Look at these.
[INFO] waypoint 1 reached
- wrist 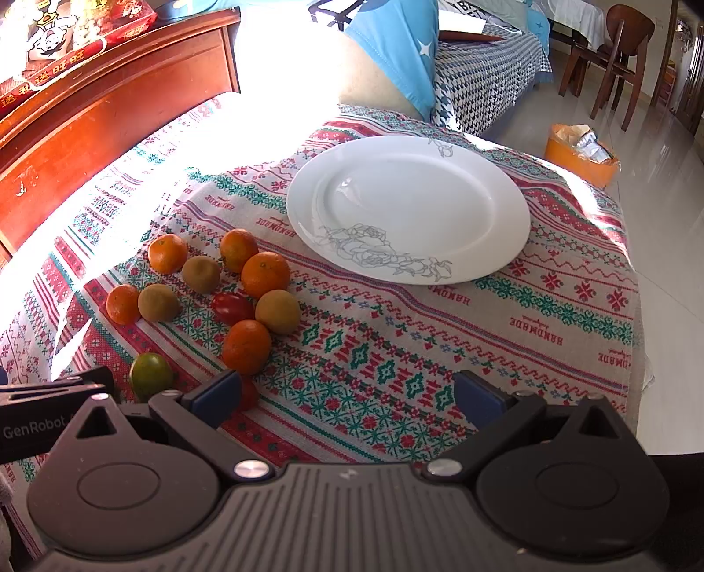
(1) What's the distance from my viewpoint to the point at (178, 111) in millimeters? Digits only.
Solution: 392
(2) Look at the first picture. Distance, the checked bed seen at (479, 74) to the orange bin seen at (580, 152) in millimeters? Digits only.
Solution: 275
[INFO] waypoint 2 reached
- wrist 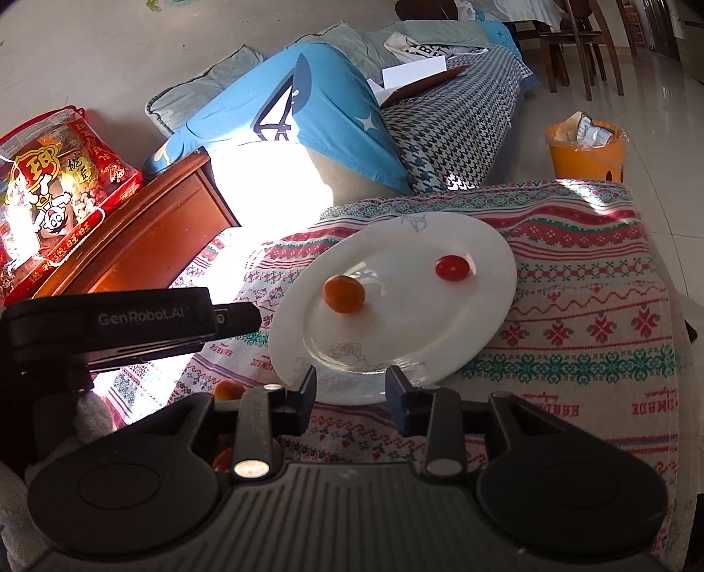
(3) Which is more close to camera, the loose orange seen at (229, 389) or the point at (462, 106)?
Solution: loose orange seen at (229, 389)
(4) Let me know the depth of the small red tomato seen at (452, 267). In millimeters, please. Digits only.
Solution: 231
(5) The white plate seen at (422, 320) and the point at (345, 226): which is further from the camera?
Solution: point at (345, 226)
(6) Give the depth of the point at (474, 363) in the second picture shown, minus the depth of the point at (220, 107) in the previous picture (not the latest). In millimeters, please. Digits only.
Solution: -242
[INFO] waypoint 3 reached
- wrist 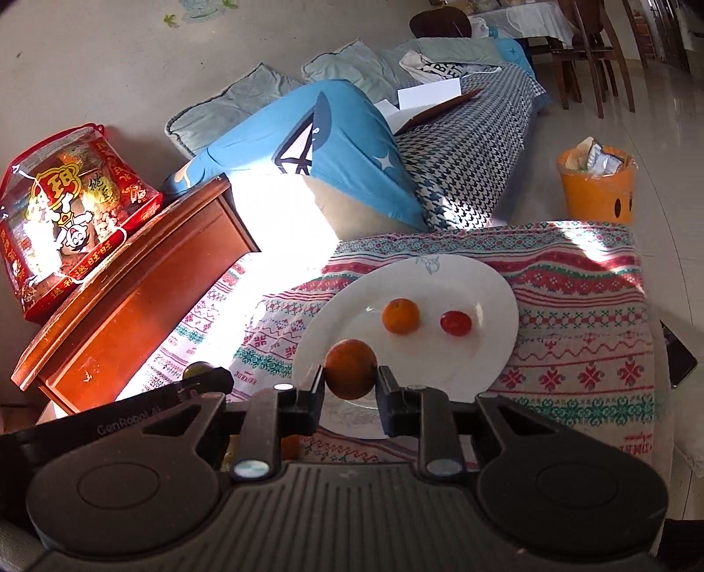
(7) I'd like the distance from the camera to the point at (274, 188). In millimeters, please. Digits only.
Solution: 480
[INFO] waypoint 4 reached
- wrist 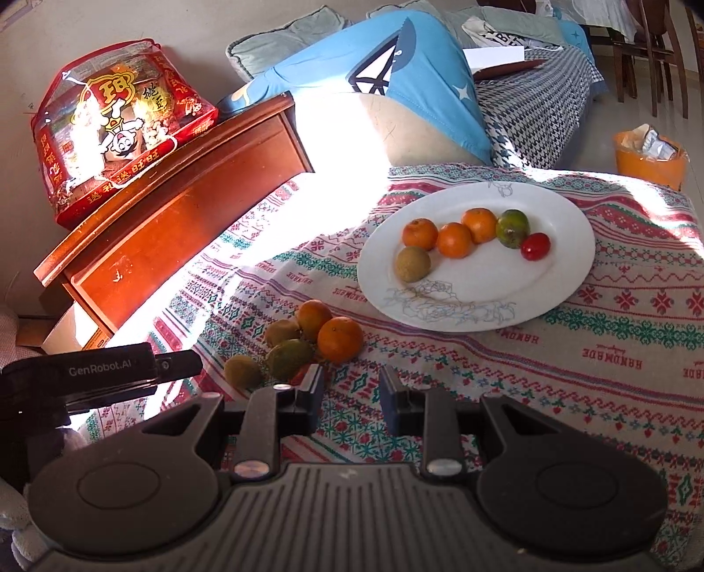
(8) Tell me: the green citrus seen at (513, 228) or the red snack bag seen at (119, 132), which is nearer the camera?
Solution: green citrus
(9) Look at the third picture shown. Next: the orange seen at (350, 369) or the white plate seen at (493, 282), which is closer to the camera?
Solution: orange
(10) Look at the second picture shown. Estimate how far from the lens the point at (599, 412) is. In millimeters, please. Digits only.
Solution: 121
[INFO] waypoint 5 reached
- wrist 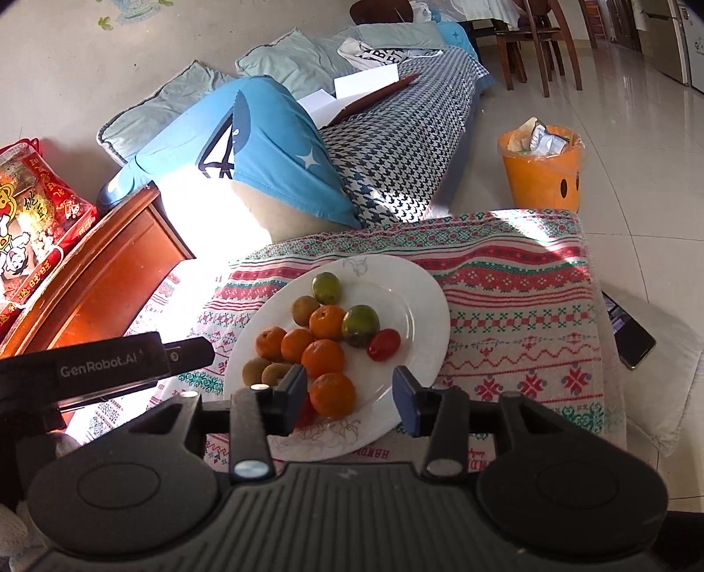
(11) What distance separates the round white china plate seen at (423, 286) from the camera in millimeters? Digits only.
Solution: 262
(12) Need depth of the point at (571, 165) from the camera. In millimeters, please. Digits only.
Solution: 507
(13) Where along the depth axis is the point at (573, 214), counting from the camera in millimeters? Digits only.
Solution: 261
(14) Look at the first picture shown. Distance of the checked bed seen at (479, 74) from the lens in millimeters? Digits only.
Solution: 550
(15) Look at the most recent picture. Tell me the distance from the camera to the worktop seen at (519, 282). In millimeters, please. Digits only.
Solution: 238
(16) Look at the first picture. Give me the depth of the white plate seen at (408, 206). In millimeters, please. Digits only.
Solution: 263
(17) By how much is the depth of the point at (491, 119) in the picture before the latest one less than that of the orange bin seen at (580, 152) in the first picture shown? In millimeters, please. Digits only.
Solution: 118
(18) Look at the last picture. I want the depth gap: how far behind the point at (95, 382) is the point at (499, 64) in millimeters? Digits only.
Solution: 1857
